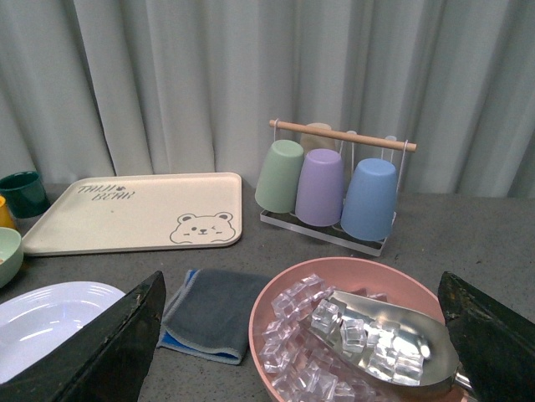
In the gripper frame, how far must I translate up or down so I'm aligned with the metal scoop? (in meters)
Answer: down by 0.185m
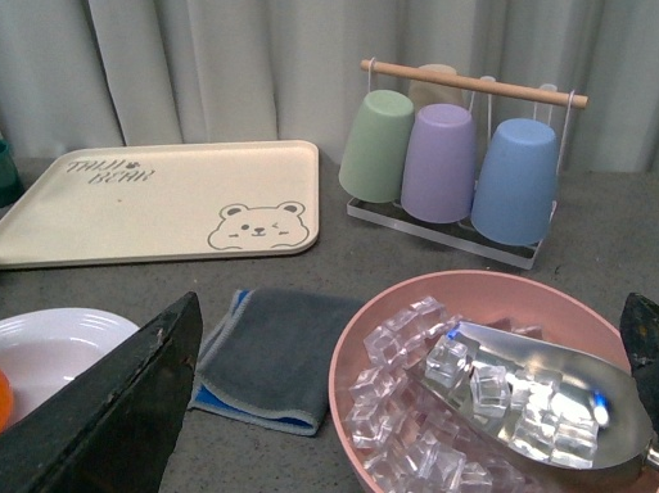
In the gripper frame, how far must I translate up or down so I'm aligned with the metal scoop? (in meters)
Answer: down by 0.184m
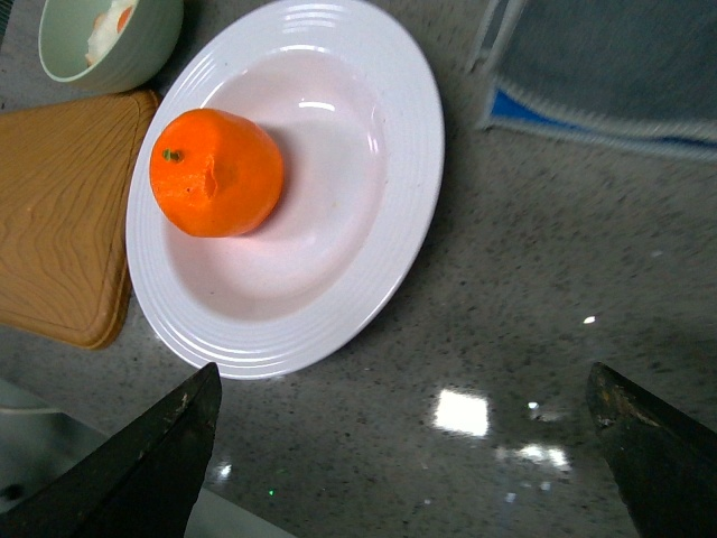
In the gripper frame, how far must I translate up or down so I'm aligned with the plate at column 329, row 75? (in meters)
Answer: up by 0.040m
